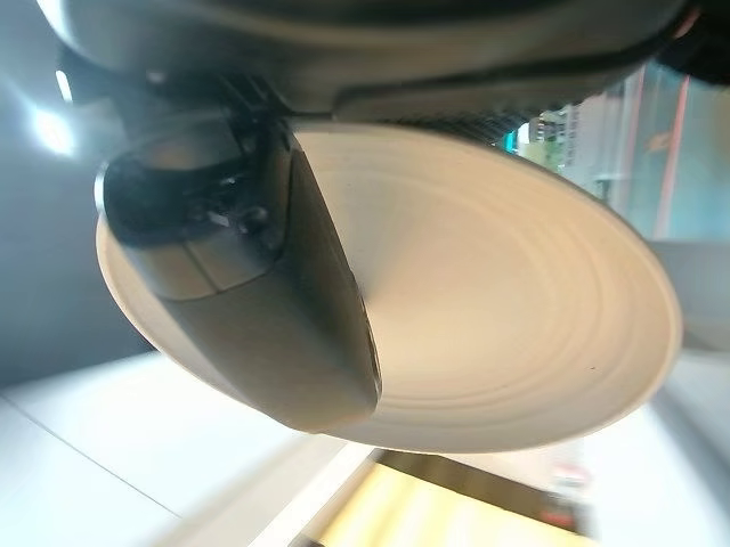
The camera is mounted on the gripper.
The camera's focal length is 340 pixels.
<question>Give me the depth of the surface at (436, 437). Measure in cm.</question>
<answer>18.2</answer>
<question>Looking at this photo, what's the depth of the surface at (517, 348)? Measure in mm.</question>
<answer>142</answer>
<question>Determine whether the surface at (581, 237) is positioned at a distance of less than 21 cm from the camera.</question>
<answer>Yes</answer>
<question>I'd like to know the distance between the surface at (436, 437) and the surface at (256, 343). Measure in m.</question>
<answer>0.150</answer>
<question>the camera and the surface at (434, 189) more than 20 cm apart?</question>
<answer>No</answer>
